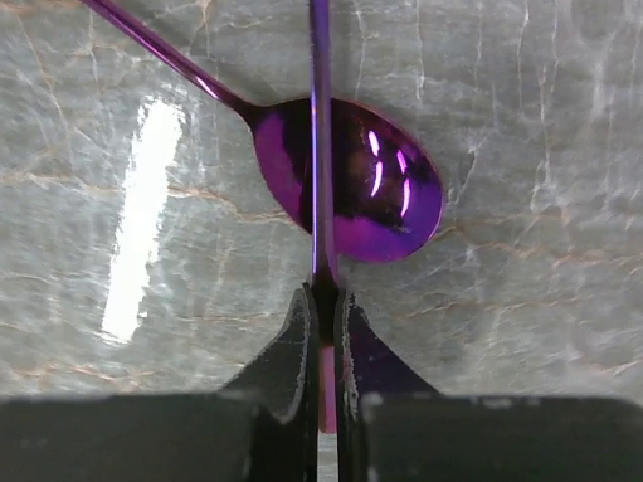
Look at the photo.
1. Compute the depth of the point at <580, 384> in camera coordinates. (Unit: centimeters)
16 centimetres
2. Tell me the distance between the camera and the point at <570, 389>. (Unit: centimeters)
16 centimetres
3. how far away is the point at <257, 228> from the camera in this shot
(Unit: centimeters)
15 centimetres
4. Please report the distance between the lens and the point at <515, 355>. (Unit: centimeters)
16 centimetres
5. How far does the point at <490, 220> sit from the point at <257, 228> in centimeters?
7 centimetres
6. Depth of the point at <490, 220> from the viewer in centimeters?
14 centimetres
7. Depth of the point at <519, 251> from the viewer in centimeters?
15 centimetres
8. Along the viewing direction, how far away is the point at <50, 200> in centimeters?
15 centimetres
